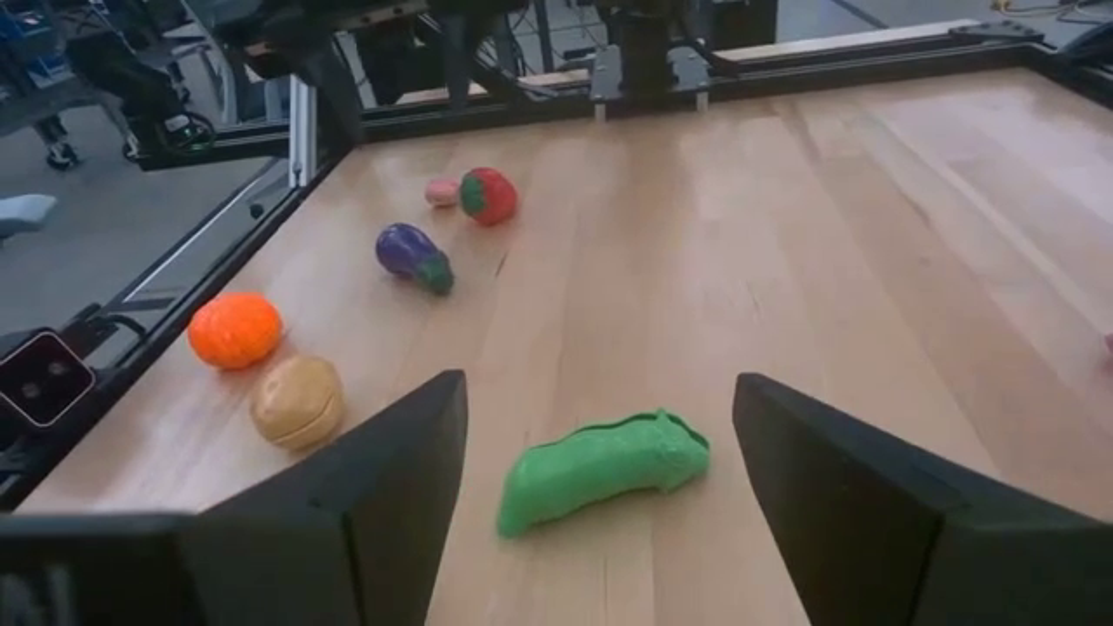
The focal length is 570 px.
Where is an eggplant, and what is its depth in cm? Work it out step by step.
Location: (411, 258)
Edges: (407, 278), (427, 238)
Apparent size = √((427 − 407)² + (278 − 238)²) = 45 px
Actual size ≈ 3.2 cm
Distance from the camera = focal length × actual size ÷ apparent size = 570 × 3.2 ÷ 45 = 40.5 cm
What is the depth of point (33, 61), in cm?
308.4
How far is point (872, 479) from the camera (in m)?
0.070
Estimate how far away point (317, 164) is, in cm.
63.0
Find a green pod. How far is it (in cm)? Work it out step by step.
Location: (639, 452)
Edges: (504, 495), (702, 437)
Apparent size = √((702 − 504)² + (495 − 437)²) = 206 px
Actual size ≈ 8.9 cm
Distance from the camera = focal length × actual size ÷ apparent size = 570 × 8.9 ÷ 206 = 24.6 cm
